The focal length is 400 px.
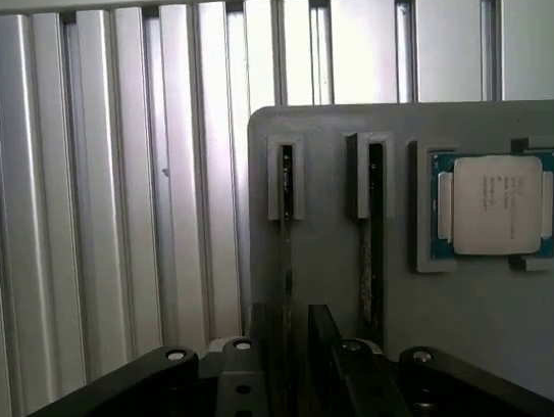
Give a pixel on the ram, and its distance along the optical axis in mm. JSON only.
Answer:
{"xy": [286, 199], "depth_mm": 166}

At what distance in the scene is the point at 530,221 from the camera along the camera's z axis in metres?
0.176

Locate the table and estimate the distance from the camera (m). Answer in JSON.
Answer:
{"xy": [136, 156], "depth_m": 0.194}

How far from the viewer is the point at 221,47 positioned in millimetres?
190

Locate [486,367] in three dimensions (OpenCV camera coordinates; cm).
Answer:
(9.9, 7.5, 19.4)

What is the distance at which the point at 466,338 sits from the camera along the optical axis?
193 mm

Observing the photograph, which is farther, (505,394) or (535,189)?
(535,189)

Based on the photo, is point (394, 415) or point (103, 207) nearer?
point (394, 415)

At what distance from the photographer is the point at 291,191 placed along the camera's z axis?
0.165 meters

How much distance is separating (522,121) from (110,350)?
8.92 inches

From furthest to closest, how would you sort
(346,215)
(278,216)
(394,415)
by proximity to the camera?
(346,215) > (278,216) > (394,415)

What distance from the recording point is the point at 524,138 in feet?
0.606

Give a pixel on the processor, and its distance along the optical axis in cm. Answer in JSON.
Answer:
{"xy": [495, 203], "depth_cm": 17.4}

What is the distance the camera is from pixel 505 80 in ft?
0.629

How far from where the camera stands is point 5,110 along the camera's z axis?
189 mm

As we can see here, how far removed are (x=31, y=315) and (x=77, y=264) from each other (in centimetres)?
3.6

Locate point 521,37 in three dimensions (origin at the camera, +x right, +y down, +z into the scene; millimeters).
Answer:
(115, -80, 191)

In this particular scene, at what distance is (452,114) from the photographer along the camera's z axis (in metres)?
0.186

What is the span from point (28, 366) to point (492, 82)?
270 mm

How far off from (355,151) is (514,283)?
0.101 metres
